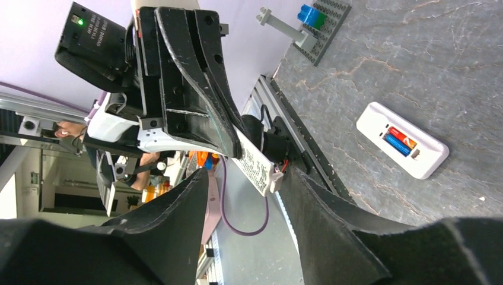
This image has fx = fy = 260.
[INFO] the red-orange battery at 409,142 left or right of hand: right
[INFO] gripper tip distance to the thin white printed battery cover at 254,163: 0.4 inches
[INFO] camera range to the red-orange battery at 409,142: 12.4 inches
